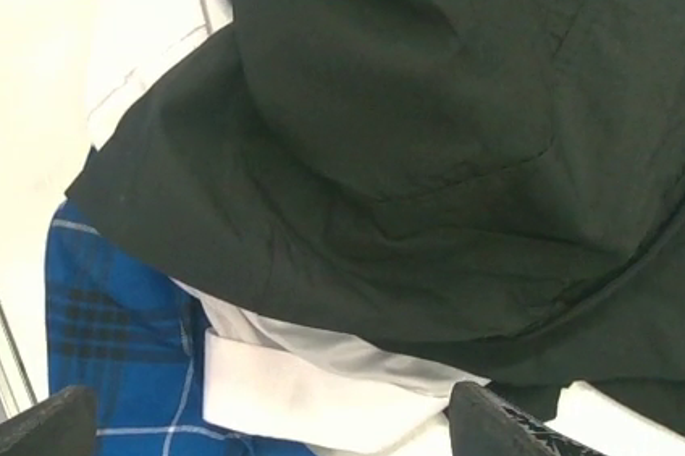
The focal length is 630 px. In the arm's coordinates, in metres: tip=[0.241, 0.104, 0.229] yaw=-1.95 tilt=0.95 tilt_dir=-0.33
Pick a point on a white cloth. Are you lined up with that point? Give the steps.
White cloth: pixel (298, 388)
Spot straight below the gripper: (305, 385)
Error right in the picture: about -0.004 m
Error up in the picture: about -0.001 m
Picture right, in the arm's axes = (cos(yaw), sin(yaw)) = (cos(-1.95), sin(-1.95)) = (-0.370, -0.929)
Picture up, in the arm's axes = (-sin(yaw), cos(yaw)) = (0.929, -0.370)
Move = error right * picture right + error up * picture up = -0.004 * (-0.370, -0.929) + (-0.001) * (0.929, -0.370) = (0.001, 0.004) m
Goal = tip + move = (0.241, 0.104) + (0.001, 0.004) = (0.242, 0.108) m
Distance to move = sqrt(0.001^2 + 0.004^2) = 0.004 m
Lined up (within 0.02 m)? 0.004 < 0.02, so yes
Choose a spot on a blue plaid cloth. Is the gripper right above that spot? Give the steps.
Blue plaid cloth: pixel (144, 388)
Spot straight below the gripper: (305, 385)
Error right in the picture: about -0.092 m
Error up in the picture: about -0.003 m
Picture right, in the arm's axes = (cos(yaw), sin(yaw)) = (cos(-1.95), sin(-1.95)) = (-0.370, -0.929)
Picture up, in the arm's axes = (-sin(yaw), cos(yaw)) = (0.929, -0.370)
Move = error right * picture right + error up * picture up = -0.092 * (-0.370, -0.929) + (-0.003) * (0.929, -0.370) = (0.031, 0.087) m
Goal = tip + move = (0.241, 0.104) + (0.031, 0.087) = (0.272, 0.191) m
Distance to move = sqrt(0.031^2 + 0.087^2) = 0.092 m
Lined up (within 0.02 m)? 0.092 >= 0.02, so no
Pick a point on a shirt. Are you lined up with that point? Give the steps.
Shirt: pixel (428, 97)
Spot straight below the gripper: (305, 385)
Error right in the picture: about 0.046 m
Error up in the picture: about 0.094 m
Picture right, in the arm's axes = (cos(yaw), sin(yaw)) = (cos(-1.95), sin(-1.95)) = (-0.370, -0.929)
Picture up, in the arm's axes = (-sin(yaw), cos(yaw)) = (0.929, -0.370)
Move = error right * picture right + error up * picture up = 0.046 * (-0.370, -0.929) + 0.094 * (0.929, -0.370) = (0.070, -0.078) m
Goal = tip + move = (0.241, 0.104) + (0.070, -0.078) = (0.311, 0.026) m
Distance to move = sqrt(0.070^2 + (-0.078)^2) = 0.105 m
Lined up (within 0.02 m)? 0.105 >= 0.02, so no
